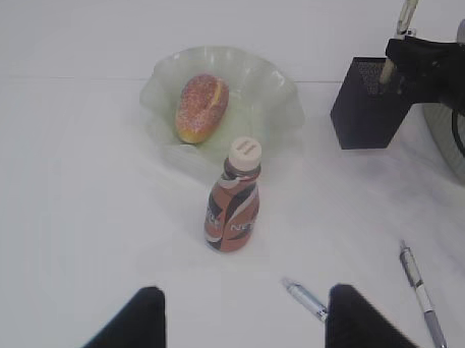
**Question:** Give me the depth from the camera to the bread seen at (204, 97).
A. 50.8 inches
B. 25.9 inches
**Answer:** B

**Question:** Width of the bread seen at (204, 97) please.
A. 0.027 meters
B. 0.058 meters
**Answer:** B

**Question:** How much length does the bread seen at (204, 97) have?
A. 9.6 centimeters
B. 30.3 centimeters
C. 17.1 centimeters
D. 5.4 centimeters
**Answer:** A

